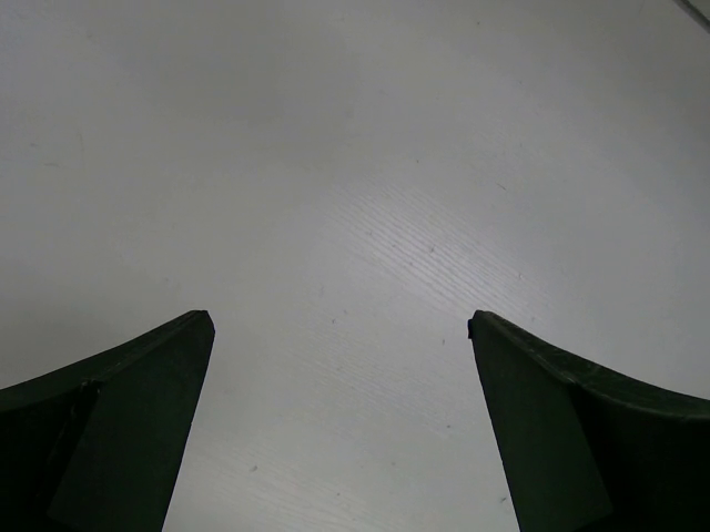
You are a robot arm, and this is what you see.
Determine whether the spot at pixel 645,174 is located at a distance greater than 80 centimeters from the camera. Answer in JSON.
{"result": false}

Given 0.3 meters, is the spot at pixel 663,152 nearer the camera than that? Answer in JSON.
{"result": false}

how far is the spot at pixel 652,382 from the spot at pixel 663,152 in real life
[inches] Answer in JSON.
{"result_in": 9.1}

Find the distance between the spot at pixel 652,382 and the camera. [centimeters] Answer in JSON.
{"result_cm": 42.5}

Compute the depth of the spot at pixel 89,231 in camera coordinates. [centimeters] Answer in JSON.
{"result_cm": 30.8}

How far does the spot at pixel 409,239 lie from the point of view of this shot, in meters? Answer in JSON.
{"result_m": 0.366}

